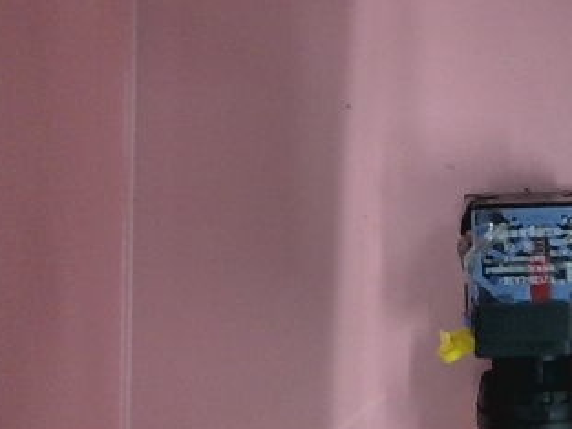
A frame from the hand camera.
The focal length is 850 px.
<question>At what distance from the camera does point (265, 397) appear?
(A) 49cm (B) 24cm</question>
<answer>B</answer>
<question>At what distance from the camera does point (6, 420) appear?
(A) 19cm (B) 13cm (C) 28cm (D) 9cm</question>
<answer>A</answer>
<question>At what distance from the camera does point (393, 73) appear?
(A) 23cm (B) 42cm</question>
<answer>A</answer>
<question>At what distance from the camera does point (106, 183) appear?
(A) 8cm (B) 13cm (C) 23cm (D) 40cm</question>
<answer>C</answer>
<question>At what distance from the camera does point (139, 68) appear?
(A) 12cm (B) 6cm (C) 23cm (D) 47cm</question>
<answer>C</answer>
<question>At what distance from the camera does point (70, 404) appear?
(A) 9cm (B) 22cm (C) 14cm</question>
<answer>B</answer>
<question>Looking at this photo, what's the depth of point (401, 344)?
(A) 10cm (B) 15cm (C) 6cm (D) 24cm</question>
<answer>D</answer>
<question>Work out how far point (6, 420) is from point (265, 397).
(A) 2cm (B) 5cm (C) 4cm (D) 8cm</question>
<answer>D</answer>
